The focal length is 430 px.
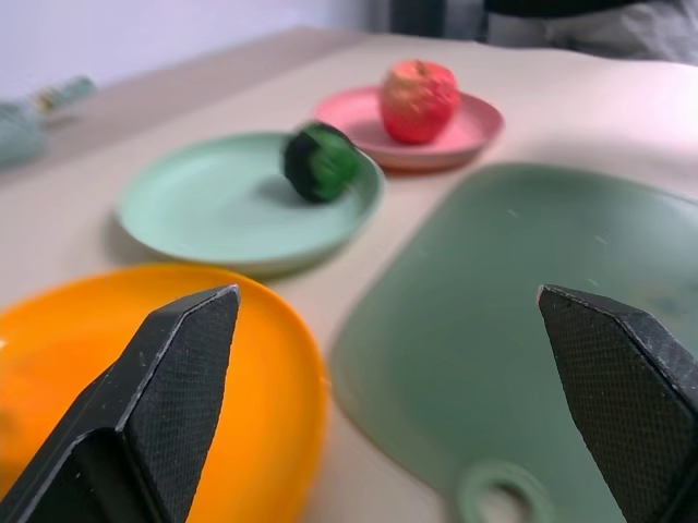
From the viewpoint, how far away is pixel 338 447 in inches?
7.25

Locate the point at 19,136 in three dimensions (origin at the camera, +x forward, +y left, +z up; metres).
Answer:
(0.417, 0.324, 0.125)

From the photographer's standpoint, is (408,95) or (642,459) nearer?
(642,459)

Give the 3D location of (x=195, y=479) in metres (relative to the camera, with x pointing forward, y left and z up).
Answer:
(0.074, 0.026, -0.038)

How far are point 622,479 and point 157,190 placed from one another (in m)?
0.344

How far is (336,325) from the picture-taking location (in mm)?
239

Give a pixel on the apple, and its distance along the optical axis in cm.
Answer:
[417,100], 38.2 cm

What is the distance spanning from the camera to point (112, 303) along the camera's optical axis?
0.245 m

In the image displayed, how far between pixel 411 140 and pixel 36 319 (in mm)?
325

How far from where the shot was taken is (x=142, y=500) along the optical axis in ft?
0.199

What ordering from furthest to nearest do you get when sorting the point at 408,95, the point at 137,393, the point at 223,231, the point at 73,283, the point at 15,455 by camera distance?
1. the point at 408,95
2. the point at 223,231
3. the point at 73,283
4. the point at 15,455
5. the point at 137,393

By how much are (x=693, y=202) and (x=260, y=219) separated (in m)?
0.339

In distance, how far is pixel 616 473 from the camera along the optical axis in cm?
7.4

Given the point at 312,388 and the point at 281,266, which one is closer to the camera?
the point at 312,388

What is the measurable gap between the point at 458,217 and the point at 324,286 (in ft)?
0.401

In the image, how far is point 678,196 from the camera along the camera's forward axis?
342 millimetres

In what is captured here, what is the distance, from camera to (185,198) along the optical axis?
34.2 cm

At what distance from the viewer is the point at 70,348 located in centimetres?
22.5
